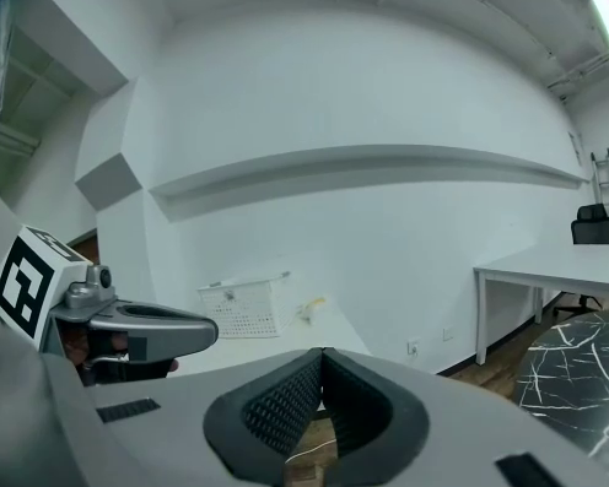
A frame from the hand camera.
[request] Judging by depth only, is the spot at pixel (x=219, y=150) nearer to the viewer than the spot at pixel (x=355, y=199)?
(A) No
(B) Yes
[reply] (B)
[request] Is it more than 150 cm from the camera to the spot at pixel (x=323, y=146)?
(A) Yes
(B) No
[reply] (B)
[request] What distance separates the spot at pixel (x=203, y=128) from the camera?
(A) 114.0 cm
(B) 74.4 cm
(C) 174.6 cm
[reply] (B)
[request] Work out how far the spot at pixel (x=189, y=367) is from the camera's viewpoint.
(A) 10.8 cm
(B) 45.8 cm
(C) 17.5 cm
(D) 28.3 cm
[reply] (B)
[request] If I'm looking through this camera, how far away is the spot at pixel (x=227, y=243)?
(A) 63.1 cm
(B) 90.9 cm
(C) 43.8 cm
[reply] (B)
